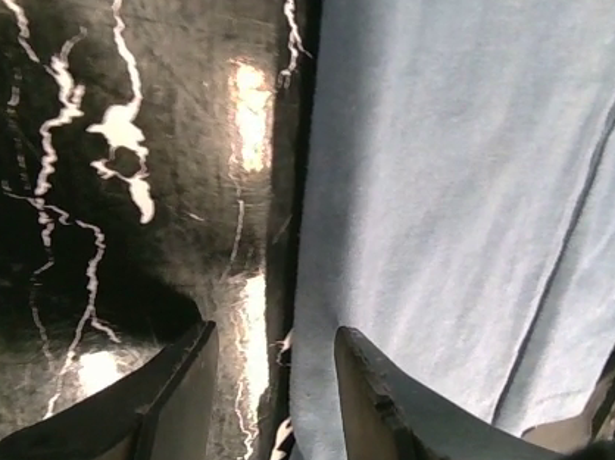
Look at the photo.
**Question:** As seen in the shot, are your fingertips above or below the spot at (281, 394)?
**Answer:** above

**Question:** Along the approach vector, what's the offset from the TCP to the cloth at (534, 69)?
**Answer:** 7.0 centimeters

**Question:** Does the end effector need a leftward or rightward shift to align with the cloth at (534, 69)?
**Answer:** right

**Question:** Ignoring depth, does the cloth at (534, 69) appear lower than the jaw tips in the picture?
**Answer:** no

